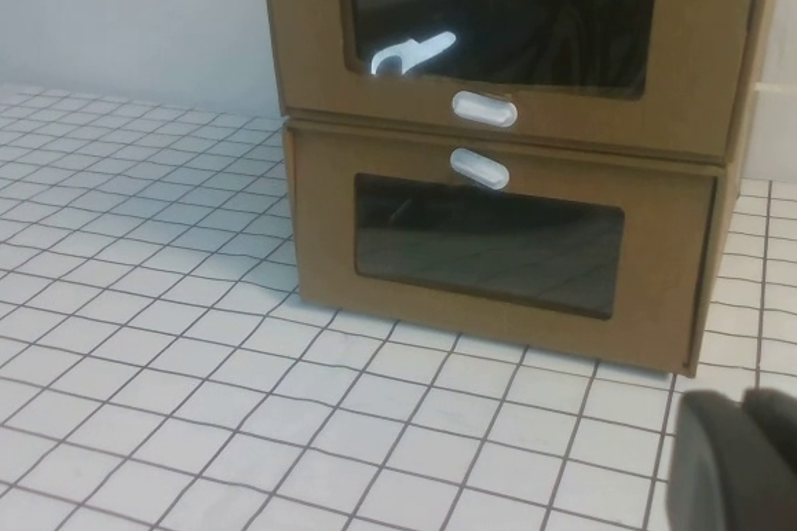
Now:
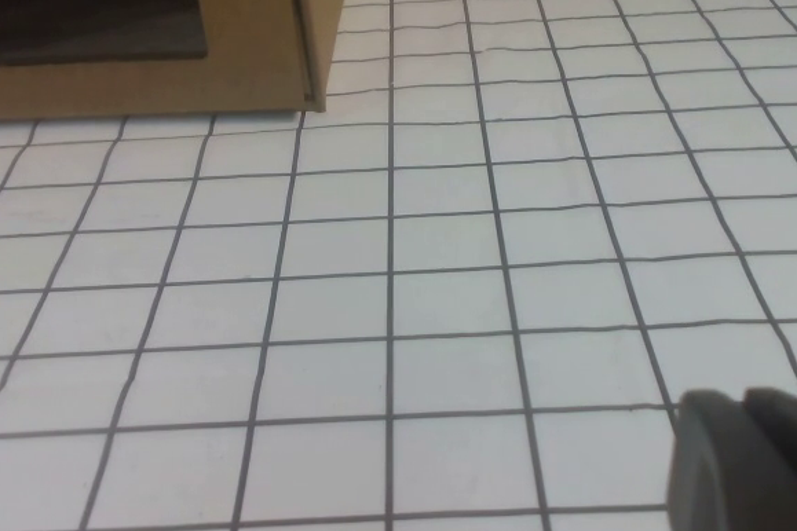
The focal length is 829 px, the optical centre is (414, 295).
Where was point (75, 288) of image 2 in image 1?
[483, 490]
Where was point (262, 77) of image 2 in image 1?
[649, 343]
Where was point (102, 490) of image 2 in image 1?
out of view
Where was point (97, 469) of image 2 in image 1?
out of view
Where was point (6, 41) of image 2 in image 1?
[458, 275]
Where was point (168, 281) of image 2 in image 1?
[554, 506]
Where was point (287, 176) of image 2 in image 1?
[657, 434]
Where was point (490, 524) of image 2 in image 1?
out of view
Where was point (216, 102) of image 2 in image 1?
[605, 352]
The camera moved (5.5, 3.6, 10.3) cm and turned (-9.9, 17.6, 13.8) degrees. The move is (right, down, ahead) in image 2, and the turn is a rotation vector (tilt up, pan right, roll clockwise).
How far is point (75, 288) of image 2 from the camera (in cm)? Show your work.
In image 1: (483, 490)
Lens distortion: small
Without the rotation = (483, 490) rotated by (9.9, -17.6, -13.8) degrees = (256, 354)
Shift in x = 256 - 75 = 181 px
Pixels from centre = 256 - 414 = -158 px
Depth = (focal length × move right - pixels from centre × move ahead) / shift = (829 × 5.5 - (-158) × 10.3) / 181 = (4559.5 - (-1627.4)) / 181 = 6186.9 / 181 = 34.2 cm
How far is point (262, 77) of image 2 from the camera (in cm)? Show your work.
In image 1: (649, 343)
Lens distortion: small
Without the rotation = (649, 343) rotated by (9.9, -17.6, -13.8) degrees = (378, 175)
Shift in x = 378 - 262 = 116 px
Pixels from centre = 378 - 414 = -36 px
Depth = (focal length × move right - pixels from centre × move ahead) / shift = (829 × 5.5 - (-36) × 10.3) / 116 = (4559.5 - (-370.8)) / 116 = 4930.3 / 116 = 42.5 cm
